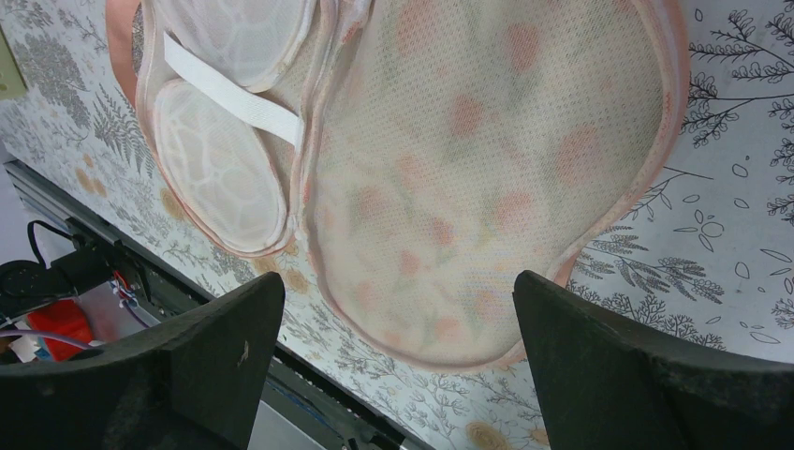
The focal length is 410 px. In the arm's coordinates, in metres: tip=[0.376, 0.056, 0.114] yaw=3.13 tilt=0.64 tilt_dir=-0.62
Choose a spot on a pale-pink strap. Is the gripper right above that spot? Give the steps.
Pale-pink strap: at (124, 69)
Spot straight below the gripper: (500, 178)
Gap right in the picture ≈ -0.327 m
Gap up in the picture ≈ 0.038 m
Picture right, in the arm's axes = (cos(yaw), sin(yaw)) = (cos(3.13), sin(3.13)) = (-1.000, 0.012)
Picture up, in the arm's axes = (-sin(yaw), cos(yaw)) = (-0.012, -1.000)
Move = gap right × picture right + gap up × picture up = -0.327 × (-1.000, 0.012) + 0.038 × (-0.012, -1.000) = (0.327, -0.042) m
Target = tip + move = (0.376, 0.056) + (0.327, -0.042) = (0.703, 0.014) m
Distance to move = √(0.327² + (-0.042)²) = 0.330 m
Lined up (within 0.02 m)? 0.330 ≥ 0.02, so no
